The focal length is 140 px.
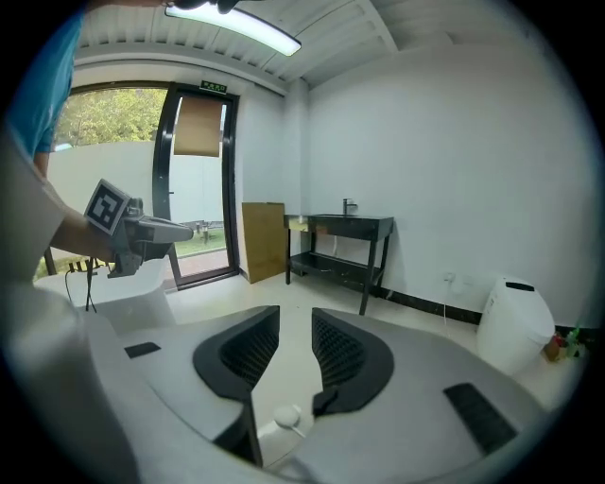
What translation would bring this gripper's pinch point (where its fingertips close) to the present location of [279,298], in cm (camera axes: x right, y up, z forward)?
(-21.4, -60.1, 137.0)

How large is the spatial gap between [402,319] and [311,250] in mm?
1366

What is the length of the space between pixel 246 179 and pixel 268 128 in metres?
0.838

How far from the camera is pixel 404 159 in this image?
1037 millimetres

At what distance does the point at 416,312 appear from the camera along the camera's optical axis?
42.13 inches

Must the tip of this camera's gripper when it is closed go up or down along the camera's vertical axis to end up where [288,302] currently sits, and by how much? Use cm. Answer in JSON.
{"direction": "down", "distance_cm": 61.1}

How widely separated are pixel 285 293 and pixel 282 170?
1651 millimetres

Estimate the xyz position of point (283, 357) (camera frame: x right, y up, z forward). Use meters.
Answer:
(-0.108, -0.779, 0.767)

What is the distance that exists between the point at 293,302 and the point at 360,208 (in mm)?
1218

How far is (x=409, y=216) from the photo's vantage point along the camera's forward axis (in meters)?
1.108

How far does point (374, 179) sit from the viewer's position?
1.279 meters

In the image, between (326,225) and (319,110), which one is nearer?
(326,225)

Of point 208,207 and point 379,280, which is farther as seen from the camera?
point 208,207

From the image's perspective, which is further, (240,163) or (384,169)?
(240,163)

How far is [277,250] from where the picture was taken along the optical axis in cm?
201.6

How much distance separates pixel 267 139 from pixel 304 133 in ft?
1.656

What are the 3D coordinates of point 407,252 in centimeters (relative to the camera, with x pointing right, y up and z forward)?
(102.4, -14.0, 116.4)

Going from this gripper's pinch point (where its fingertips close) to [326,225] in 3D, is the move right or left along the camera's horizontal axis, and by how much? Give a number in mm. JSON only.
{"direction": "right", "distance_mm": 232}

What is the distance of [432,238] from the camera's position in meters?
0.986

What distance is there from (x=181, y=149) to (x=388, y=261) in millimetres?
2666

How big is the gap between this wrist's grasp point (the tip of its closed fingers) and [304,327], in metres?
1.165

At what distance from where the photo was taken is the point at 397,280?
49.52 inches

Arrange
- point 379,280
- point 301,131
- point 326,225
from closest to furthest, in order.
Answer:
point 326,225, point 379,280, point 301,131

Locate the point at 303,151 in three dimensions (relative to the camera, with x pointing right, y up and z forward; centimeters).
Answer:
(5.5, 114.1, 172.1)

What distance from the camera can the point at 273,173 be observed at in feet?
6.070

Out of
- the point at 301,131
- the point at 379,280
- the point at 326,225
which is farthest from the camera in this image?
the point at 301,131

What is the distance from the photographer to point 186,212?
1.472 metres
